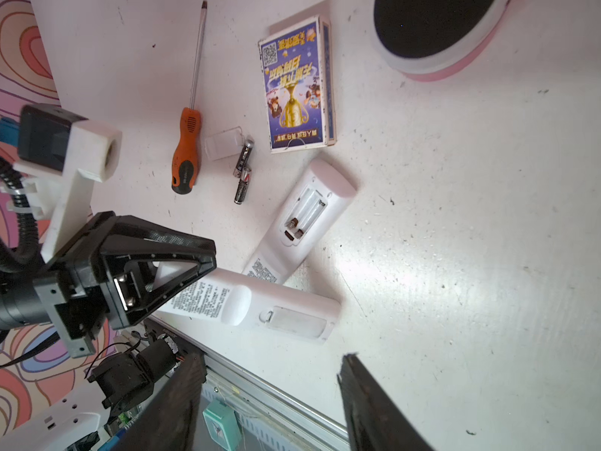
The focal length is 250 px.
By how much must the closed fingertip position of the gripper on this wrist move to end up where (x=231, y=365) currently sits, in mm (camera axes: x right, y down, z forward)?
(-106, 171, 322)

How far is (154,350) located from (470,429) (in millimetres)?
490

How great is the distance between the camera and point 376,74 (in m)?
0.20

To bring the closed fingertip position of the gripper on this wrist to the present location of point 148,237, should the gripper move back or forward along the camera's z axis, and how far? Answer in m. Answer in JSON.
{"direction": "forward", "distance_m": 0.096}

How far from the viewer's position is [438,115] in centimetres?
18.9

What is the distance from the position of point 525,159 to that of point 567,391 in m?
0.16

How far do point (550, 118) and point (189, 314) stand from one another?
0.28 meters

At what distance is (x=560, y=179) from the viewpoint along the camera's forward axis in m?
0.17

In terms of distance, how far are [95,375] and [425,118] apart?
54.9 cm

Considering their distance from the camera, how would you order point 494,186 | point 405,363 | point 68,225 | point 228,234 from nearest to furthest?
point 68,225 < point 494,186 < point 405,363 < point 228,234

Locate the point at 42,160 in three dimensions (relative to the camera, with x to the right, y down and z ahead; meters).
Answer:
(-0.157, -0.037, 0.135)

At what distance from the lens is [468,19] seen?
0.12m

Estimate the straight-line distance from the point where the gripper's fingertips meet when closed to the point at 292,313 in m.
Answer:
0.15

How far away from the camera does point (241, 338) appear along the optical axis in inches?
15.02

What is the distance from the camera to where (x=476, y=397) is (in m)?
0.23

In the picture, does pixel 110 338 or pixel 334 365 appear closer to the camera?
pixel 334 365

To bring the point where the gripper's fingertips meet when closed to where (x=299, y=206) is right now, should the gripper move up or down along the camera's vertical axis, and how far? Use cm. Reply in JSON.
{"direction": "up", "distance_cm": 6.7}

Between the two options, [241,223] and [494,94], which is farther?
[241,223]

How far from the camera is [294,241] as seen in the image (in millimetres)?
256

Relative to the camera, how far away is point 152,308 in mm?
188

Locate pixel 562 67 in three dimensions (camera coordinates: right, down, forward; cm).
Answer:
(14.2, -8.2, 15.8)

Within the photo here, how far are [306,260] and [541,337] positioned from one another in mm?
184

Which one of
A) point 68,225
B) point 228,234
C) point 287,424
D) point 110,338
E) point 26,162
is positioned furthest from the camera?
point 110,338

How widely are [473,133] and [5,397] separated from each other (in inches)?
36.53

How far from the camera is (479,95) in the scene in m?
0.18

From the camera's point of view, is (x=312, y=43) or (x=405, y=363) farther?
(x=405, y=363)

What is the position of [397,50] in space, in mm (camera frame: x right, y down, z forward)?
(50, -87, 141)
